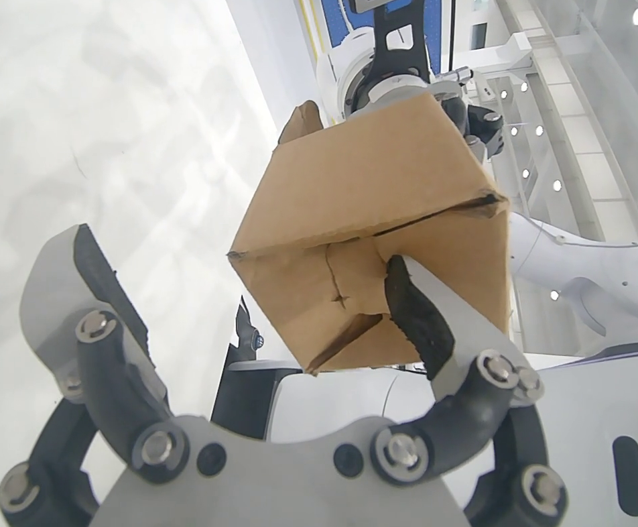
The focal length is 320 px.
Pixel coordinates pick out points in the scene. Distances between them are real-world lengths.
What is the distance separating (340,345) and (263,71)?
2123mm

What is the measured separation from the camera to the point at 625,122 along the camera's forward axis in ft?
14.19

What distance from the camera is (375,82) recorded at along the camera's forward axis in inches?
9.20

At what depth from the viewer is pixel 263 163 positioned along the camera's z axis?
540mm

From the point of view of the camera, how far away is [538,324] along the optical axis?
461.2 centimetres

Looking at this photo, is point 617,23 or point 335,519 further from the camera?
point 617,23

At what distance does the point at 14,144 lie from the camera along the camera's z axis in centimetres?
17.1

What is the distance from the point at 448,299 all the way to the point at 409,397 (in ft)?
1.43

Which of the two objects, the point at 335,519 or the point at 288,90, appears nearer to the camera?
the point at 335,519

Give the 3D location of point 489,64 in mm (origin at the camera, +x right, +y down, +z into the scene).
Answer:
(2963, -3415, 5407)

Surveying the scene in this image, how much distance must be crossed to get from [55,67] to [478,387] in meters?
0.30

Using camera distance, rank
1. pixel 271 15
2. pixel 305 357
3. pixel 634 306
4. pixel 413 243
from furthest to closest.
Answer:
pixel 271 15, pixel 634 306, pixel 305 357, pixel 413 243

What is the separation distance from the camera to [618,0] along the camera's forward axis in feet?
13.01

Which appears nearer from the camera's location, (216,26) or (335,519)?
(335,519)

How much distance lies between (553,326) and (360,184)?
17.600 feet

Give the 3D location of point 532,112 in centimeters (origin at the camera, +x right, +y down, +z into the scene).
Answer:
(355.5, -248.8, 532.9)

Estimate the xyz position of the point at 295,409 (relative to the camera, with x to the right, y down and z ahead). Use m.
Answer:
(-0.039, 0.242, 0.553)

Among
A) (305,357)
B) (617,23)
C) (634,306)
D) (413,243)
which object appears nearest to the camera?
(413,243)

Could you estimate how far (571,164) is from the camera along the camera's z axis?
188.50 inches

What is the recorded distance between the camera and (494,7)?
17.377 feet

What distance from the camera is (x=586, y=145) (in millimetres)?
4667

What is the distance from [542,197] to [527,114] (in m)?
1.49

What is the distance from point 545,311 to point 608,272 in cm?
493.5
